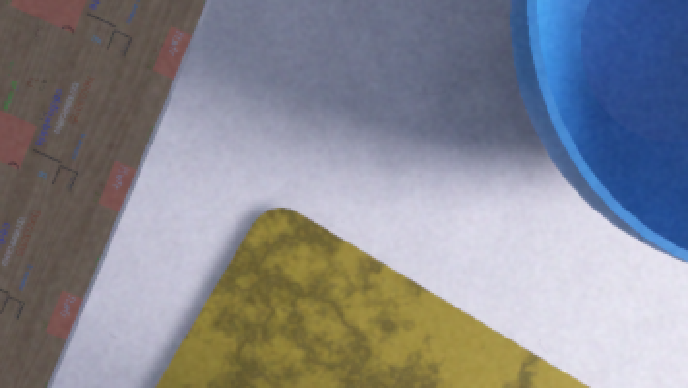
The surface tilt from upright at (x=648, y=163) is 53 deg.
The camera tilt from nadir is 3 deg.
